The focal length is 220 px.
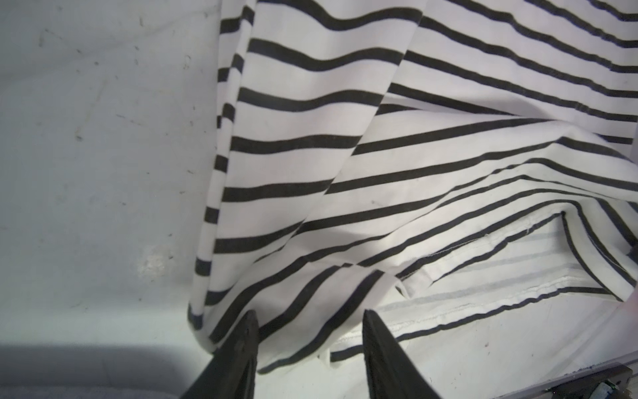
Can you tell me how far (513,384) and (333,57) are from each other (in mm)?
354

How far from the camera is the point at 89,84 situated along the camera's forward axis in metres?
0.09

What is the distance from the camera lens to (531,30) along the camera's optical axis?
16.1 centimetres

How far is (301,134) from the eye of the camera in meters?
0.10

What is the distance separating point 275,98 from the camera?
0.308ft

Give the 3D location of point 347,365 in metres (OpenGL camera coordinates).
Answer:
(0.024, -0.112, -0.158)

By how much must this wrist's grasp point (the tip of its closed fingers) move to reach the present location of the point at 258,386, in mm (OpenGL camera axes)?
(-33, -58, -43)

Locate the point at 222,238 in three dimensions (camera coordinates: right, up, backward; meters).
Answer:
(-0.034, -0.015, -0.084)

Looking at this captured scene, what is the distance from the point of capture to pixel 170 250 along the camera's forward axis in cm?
10.9

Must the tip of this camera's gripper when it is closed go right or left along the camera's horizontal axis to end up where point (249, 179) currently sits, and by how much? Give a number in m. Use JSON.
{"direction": "left", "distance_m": 0.025}

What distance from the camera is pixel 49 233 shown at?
0.306 feet

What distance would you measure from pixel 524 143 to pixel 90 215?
0.23 m

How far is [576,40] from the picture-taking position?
0.585ft

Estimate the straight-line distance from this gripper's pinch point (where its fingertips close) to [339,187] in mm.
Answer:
67

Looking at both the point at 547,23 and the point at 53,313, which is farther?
the point at 547,23

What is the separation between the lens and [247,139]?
0.09 metres

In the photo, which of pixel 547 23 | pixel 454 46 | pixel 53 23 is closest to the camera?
pixel 53 23

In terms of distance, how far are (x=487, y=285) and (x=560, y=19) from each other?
20.2 cm

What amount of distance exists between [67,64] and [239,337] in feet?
0.38

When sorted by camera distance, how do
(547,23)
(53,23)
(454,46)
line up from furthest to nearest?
1. (547,23)
2. (454,46)
3. (53,23)

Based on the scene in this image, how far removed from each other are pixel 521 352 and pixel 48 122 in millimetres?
400

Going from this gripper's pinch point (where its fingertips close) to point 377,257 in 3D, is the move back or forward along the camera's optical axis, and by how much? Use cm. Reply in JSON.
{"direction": "forward", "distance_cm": 5.6}

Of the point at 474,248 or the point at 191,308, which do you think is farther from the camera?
the point at 474,248

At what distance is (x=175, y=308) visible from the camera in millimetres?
114

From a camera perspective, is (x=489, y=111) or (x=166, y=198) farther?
(x=489, y=111)

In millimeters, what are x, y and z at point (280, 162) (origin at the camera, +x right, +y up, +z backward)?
(-14, 13, -94)

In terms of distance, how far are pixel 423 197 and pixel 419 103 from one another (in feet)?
0.18
